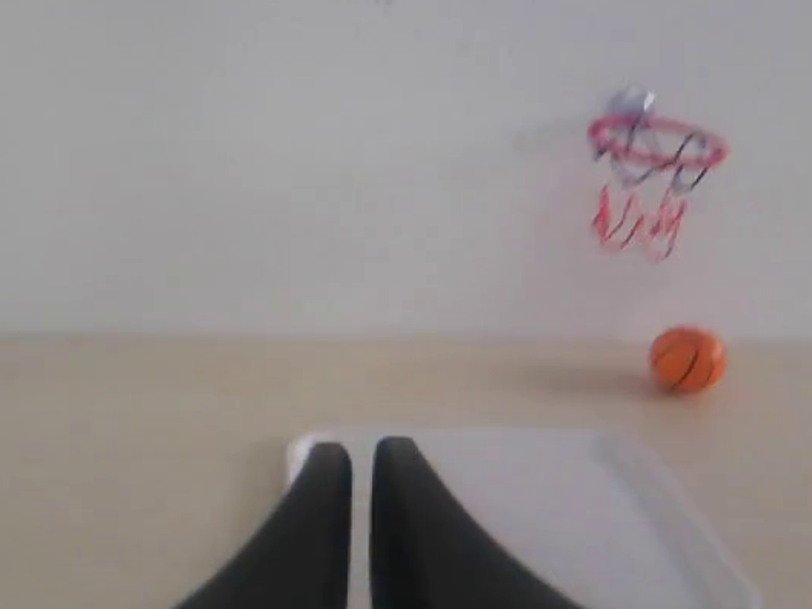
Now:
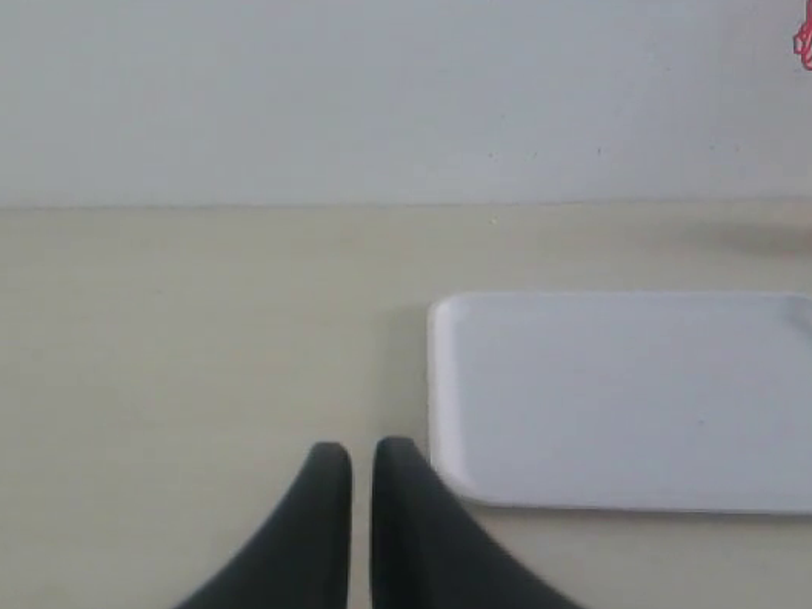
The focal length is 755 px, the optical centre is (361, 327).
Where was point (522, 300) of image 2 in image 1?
[369, 442]
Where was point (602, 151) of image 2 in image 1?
[444, 298]
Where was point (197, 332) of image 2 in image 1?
[51, 477]
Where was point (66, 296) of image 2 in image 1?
out of view
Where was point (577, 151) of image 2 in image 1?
[423, 297]
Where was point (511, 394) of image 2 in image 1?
hidden
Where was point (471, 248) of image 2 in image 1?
[327, 386]
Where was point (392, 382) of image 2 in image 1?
[245, 529]
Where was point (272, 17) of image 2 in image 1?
[143, 169]
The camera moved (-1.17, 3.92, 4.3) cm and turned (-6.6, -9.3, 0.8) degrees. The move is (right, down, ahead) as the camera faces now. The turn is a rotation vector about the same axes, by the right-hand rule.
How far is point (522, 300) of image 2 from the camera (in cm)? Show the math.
Same point in image 1: (369, 442)
Lens distortion: small
Without the rotation = (369, 442) rotated by (6.6, 9.3, -0.8) degrees = (493, 354)
Parallax in y = 354 - 300 = 54 px
Pixels from centre = 354 - 327 = 27 px
Depth = (focal length * move down - pixels from centre * move ahead) / parallax = (755 * 3.92 - 27 * 4.3) / 54 = (2959.6 - 116.1) / 54 = 2843.5 / 54 = 52.7 cm
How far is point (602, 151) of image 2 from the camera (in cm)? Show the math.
Same point in image 1: (444, 298)
Lens distortion: small
Without the rotation = (444, 298) rotated by (6.6, 9.3, -0.8) degrees = (572, 205)
Parallax in y = 205 - 151 = 54 px
Pixels from centre = 205 - 327 = -122 px
Depth = (focal length * move down - pixels from centre * move ahead) / parallax = (755 * 3.92 - (-122) * 4.3) / 54 = (2959.6 - (-524.6)) / 54 = 3484.2 / 54 = 64.5 cm
